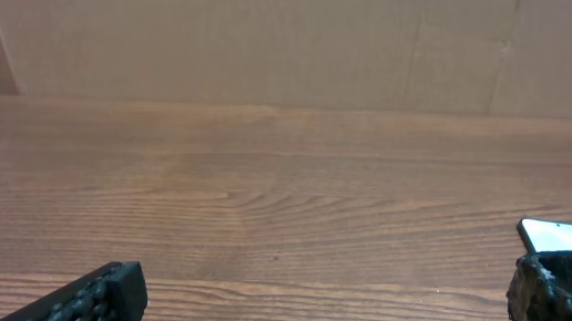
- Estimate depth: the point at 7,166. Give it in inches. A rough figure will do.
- about 18 inches
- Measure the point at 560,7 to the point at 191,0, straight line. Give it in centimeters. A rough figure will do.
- about 56 centimeters
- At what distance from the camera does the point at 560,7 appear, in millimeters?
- about 510 millimeters
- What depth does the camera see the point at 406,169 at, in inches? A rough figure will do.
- about 18 inches
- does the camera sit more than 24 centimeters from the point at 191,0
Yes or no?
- yes
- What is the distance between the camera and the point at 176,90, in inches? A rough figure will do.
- about 25 inches
